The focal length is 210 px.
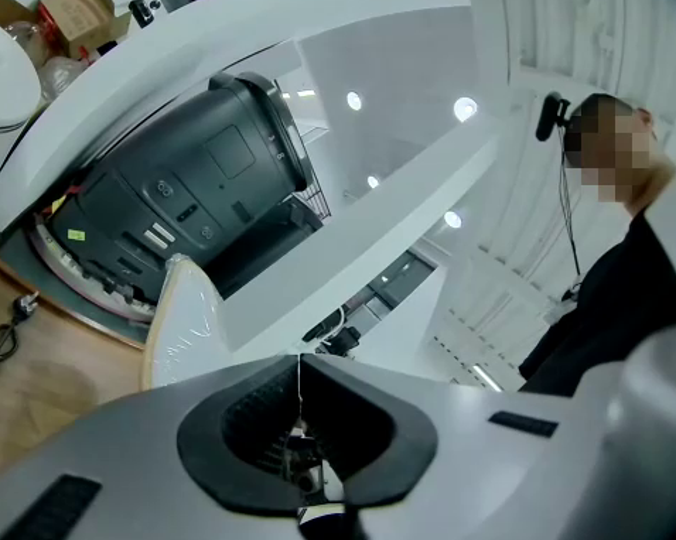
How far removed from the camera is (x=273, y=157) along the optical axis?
0.703m

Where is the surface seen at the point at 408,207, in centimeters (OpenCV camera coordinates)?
(28.5, -24.8, 83.2)

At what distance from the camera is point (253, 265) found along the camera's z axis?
1.061 meters

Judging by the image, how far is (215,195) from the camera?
2.107ft

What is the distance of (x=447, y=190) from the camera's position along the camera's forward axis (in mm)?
900

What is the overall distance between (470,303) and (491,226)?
4.576ft

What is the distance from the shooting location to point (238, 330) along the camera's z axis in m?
0.720

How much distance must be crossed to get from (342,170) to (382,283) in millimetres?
3381

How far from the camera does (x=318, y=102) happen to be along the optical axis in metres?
4.224

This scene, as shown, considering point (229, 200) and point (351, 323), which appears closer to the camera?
point (229, 200)

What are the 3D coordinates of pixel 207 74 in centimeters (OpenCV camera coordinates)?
(-88.2, -142.5, 99.1)

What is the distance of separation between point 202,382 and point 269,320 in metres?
0.685

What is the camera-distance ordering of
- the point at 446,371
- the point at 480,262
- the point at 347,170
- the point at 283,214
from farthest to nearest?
the point at 347,170, the point at 446,371, the point at 480,262, the point at 283,214

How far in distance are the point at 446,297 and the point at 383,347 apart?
2326 mm

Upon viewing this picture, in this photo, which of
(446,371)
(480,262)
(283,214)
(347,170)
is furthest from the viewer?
(347,170)

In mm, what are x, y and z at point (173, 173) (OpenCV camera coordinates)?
(-503, -303, 501)

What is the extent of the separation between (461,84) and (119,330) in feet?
13.968

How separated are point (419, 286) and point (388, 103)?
14.472 ft

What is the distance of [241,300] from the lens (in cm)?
78.3

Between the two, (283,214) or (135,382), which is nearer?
(135,382)

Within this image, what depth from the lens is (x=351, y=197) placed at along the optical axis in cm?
617.1

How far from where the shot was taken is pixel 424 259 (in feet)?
19.526

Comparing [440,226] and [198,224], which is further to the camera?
[440,226]
